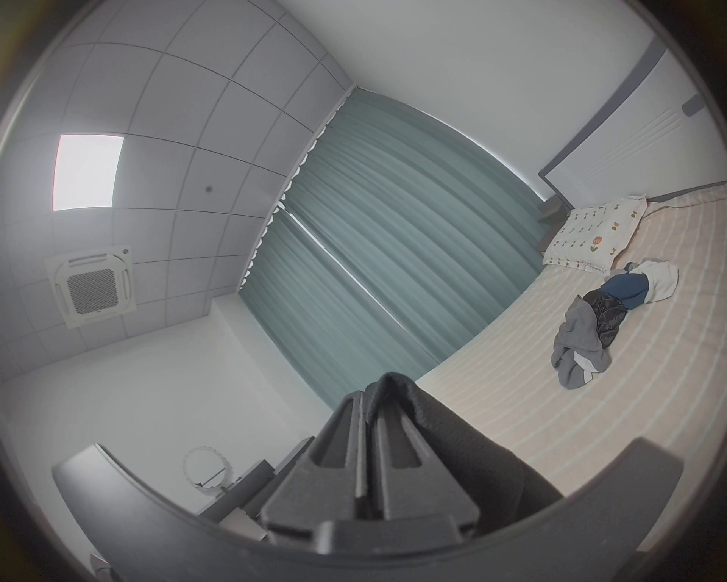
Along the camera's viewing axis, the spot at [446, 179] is 1.48m out.
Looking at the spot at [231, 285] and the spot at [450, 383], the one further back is the spot at [231, 285].
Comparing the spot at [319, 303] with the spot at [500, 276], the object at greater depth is the spot at [319, 303].
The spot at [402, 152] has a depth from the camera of 1.57m.
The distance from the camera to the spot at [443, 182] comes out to 1.49m.
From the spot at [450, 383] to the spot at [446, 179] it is 1.59m.
